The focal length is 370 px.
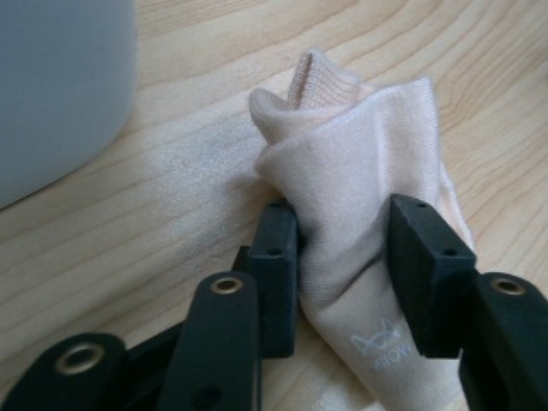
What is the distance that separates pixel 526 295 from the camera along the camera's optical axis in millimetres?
61

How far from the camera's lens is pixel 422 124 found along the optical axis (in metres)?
0.094

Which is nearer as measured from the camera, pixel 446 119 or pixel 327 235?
pixel 327 235

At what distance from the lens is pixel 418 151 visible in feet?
0.313

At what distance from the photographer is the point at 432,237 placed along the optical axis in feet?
0.244

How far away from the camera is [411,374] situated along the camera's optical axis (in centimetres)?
8.5

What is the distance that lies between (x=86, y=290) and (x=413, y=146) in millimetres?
91

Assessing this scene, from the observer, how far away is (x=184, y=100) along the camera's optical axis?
124 mm

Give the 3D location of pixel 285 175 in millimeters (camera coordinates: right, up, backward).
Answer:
(3, 7, -86)

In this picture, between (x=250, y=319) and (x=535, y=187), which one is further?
(x=535, y=187)

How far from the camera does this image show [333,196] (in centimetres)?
8.6

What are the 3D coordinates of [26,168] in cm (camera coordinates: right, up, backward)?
(-5.5, 0.8, -8.9)

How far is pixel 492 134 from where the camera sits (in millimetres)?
155

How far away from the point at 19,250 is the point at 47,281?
0.010m

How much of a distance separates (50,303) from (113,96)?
52mm

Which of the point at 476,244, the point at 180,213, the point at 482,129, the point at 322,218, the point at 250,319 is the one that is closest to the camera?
the point at 250,319

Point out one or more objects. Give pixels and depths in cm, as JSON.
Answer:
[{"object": "pale sock", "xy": [363, 172], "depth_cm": 8.8}]

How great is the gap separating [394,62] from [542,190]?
0.085 metres
